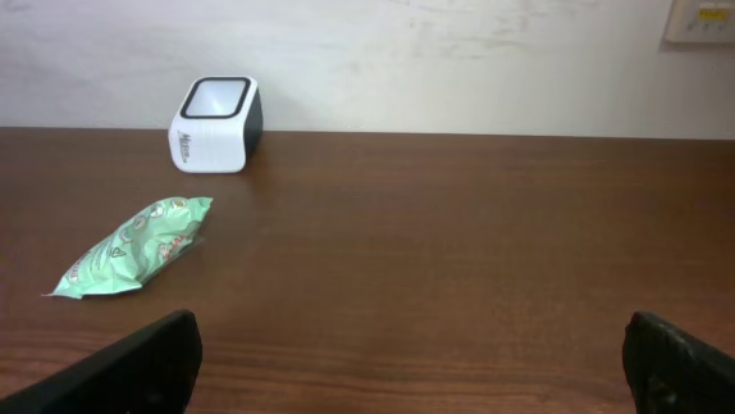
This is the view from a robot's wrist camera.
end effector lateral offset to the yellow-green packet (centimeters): 21.8 left
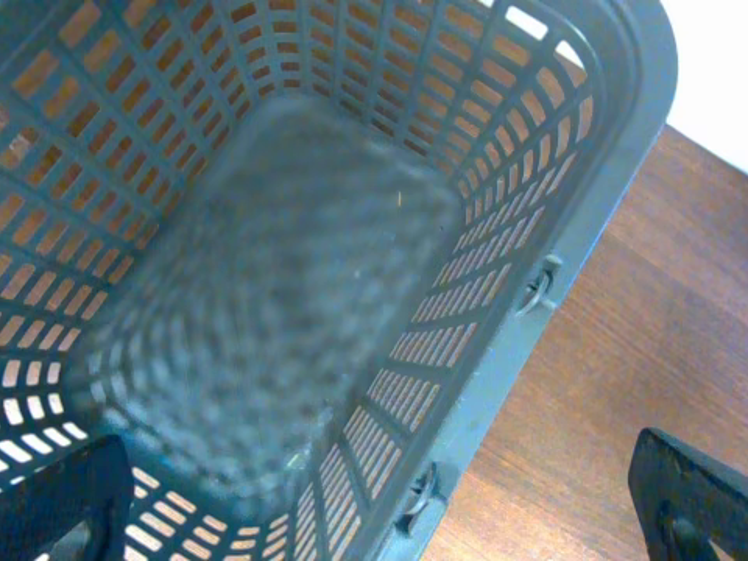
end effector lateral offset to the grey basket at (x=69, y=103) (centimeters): 18.6 left
